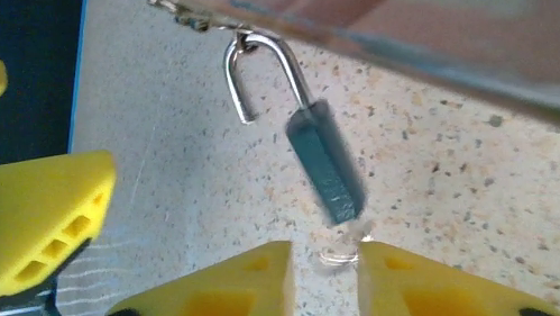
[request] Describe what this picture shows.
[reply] An open padlock hangs by its shackle above a pale speckled surface, with yellow gripper fingers at the bottom of the view.
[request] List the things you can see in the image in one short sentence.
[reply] I can see an open padlock, yellow gripper fingers, another yellow part at the left, a speckled surface and a blurry edge across the top.
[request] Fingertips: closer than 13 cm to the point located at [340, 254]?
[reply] yes
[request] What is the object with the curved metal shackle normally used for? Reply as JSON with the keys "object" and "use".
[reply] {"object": "padlock", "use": "locking things such as doors, gates or lockers shut"}
